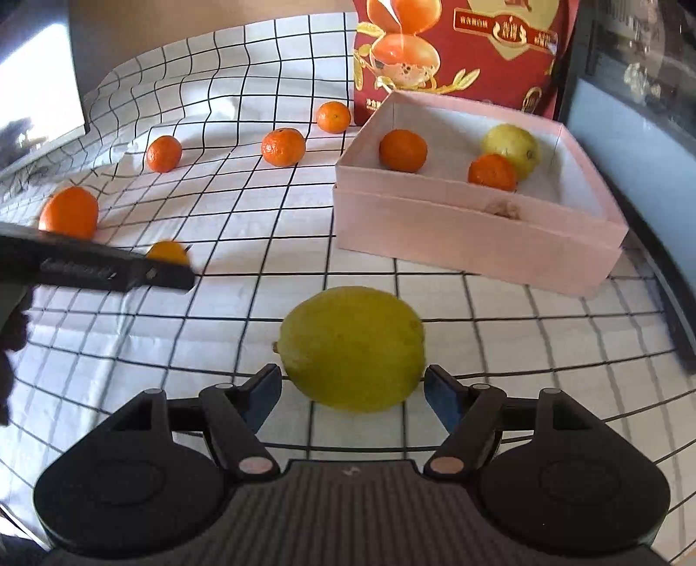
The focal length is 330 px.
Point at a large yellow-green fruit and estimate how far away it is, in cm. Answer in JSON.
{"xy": [349, 346], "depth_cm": 11.4}
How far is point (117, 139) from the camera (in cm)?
37.9
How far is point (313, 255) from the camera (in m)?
0.239
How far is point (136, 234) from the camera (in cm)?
27.5
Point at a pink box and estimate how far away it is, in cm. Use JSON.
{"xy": [426, 217], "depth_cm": 19.6}
